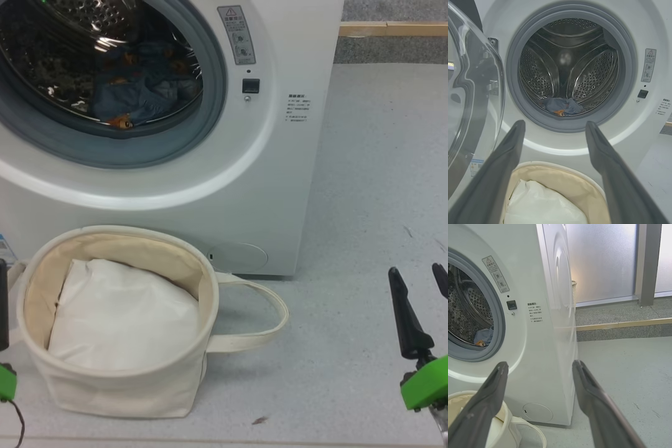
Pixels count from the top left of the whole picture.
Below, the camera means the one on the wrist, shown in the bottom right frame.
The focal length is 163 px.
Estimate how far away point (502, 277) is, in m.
0.387
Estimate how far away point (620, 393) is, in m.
0.717
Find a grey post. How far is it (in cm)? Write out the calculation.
Position in the image: (647, 260)
Opposite edges: (636, 264), (657, 265)
Size in pixels = sqrt((657 - 636)^2 + (265 - 264)^2) = 21 px
Real size ≈ 13.0 cm
Distance from the camera = focal length * real size / size in pixels = 163 * 13.0 / 21 = 100.9 cm
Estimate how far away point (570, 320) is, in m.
0.670
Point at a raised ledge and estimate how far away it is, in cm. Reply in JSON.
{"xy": [660, 326], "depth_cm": 98.6}
